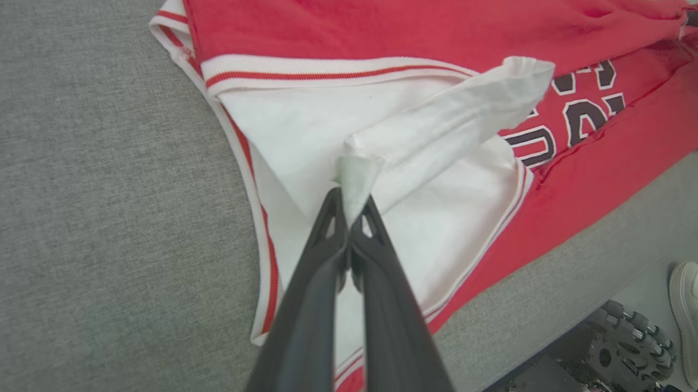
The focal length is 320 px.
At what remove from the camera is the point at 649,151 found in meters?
0.247

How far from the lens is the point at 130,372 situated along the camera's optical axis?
0.416 feet

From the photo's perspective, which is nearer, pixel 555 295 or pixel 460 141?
pixel 460 141

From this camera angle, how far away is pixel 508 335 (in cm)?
20.1

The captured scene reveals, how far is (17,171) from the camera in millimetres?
117

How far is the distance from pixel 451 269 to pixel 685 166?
28.3 cm

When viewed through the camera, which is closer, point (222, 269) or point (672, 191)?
point (222, 269)

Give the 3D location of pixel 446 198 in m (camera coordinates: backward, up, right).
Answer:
(-0.168, -0.001, 0.050)

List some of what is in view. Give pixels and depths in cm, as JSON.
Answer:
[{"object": "white sleeve", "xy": [443, 115], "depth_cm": 13.6}]

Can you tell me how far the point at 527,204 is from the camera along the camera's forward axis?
0.192 meters

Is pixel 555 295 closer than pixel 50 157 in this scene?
No

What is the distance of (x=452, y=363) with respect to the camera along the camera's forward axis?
18.4 cm

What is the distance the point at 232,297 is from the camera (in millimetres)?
142

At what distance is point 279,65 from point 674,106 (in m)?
0.331

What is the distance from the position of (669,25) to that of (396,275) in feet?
1.200

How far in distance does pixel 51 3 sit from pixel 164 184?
9.8 cm

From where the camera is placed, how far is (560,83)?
22.0 centimetres

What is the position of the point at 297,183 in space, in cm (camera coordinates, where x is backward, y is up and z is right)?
(-13.8, 0.6, -2.2)
